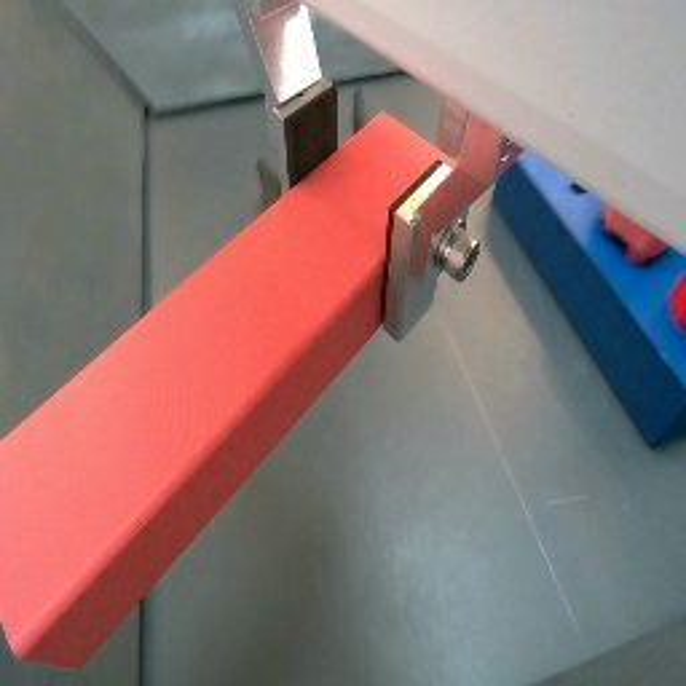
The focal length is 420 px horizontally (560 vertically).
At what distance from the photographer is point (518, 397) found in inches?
12.69

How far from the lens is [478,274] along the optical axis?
385 mm

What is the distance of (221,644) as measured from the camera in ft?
0.799

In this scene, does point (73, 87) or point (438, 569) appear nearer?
point (438, 569)

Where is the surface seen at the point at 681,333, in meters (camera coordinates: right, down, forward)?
(0.241, -0.005, 0.288)

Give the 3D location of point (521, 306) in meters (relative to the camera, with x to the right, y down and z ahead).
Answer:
(0.164, -0.024, 0.367)

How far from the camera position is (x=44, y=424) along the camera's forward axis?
0.114 metres

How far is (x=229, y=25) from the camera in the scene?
51.6 centimetres

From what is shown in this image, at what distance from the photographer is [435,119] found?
51.0 centimetres

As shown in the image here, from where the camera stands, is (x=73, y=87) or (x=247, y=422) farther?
(x=73, y=87)

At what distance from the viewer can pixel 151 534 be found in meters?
0.107

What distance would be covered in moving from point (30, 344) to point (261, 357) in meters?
0.232

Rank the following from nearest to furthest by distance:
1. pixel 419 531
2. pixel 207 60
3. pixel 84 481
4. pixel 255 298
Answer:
1. pixel 84 481
2. pixel 255 298
3. pixel 419 531
4. pixel 207 60

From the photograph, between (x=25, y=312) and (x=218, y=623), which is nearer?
(x=218, y=623)

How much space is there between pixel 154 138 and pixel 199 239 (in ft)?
0.521

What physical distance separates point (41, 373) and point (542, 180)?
16.04 inches

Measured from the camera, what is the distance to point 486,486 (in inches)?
11.39

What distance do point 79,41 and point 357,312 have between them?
1.728 ft

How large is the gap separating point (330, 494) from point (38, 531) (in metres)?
0.203

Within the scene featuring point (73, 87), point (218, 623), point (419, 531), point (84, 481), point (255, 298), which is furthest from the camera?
point (73, 87)

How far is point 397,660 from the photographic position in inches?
9.43

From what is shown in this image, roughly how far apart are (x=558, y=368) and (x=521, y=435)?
0.063 metres

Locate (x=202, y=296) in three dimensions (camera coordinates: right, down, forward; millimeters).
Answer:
(-42, -11, 132)
